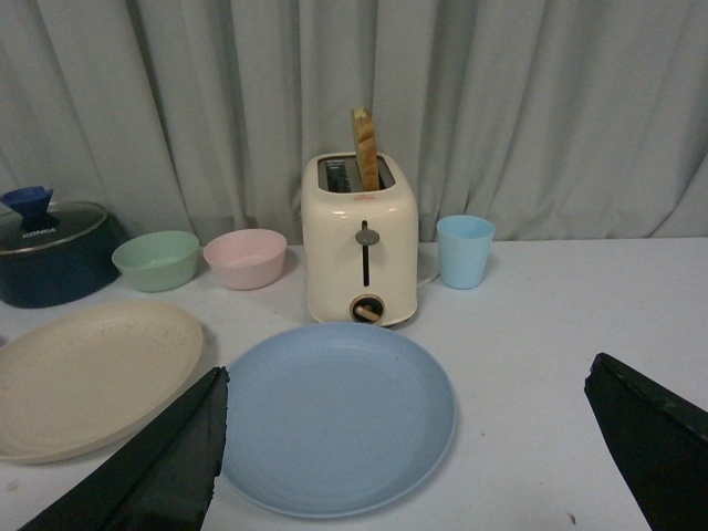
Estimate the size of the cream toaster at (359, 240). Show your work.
Actual span ≈ 18.1 cm
Edges: (359, 172), (359, 321)
Apparent span = 321 - 172 = 149 px
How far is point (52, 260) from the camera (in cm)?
56.3
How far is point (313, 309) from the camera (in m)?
0.518
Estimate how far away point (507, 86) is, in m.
0.568
